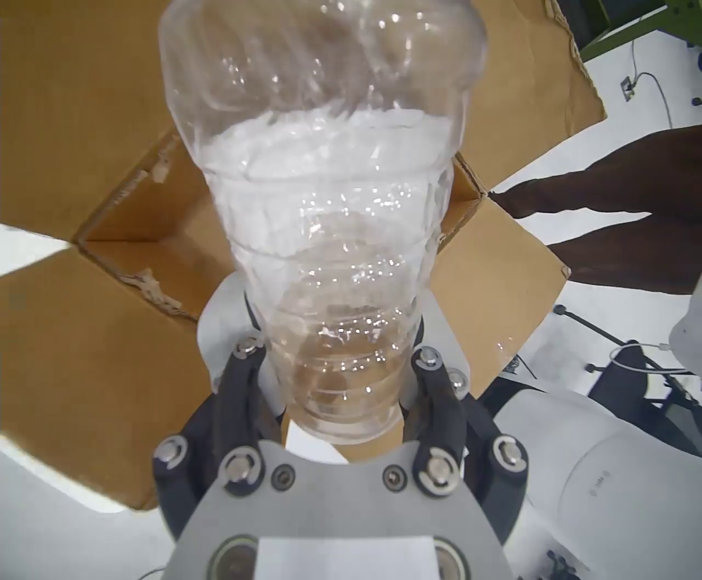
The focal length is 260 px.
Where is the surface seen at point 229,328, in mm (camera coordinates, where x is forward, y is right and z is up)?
(101, -44, -14)

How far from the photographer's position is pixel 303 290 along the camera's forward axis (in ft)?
0.264

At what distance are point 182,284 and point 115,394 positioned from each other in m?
0.146

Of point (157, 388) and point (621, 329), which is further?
point (621, 329)

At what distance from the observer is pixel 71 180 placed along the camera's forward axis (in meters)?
0.160

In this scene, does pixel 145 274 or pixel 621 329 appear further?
pixel 621 329

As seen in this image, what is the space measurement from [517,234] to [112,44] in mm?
354

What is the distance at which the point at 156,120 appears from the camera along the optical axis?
0.177 meters

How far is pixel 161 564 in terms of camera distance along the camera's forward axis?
1.030 meters

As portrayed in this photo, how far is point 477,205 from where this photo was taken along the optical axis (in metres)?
0.278

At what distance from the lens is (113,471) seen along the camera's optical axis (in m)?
0.134

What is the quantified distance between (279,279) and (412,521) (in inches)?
2.67

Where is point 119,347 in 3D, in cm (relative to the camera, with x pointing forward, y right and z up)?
(17.2, -15.2, -3.7)

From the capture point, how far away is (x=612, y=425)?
1.241ft

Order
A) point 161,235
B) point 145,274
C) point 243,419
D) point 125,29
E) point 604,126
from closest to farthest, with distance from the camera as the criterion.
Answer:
point 243,419 < point 125,29 < point 145,274 < point 161,235 < point 604,126

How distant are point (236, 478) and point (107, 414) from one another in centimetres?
14.5

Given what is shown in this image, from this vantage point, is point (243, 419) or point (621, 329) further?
point (621, 329)

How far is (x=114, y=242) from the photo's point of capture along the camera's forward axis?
23.0 cm

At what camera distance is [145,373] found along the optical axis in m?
0.174

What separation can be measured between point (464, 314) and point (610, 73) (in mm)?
2232

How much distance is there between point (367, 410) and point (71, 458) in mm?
157

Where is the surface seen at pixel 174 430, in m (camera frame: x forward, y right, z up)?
(0.166, -0.110, -0.090)

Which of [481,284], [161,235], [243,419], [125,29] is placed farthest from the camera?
[161,235]
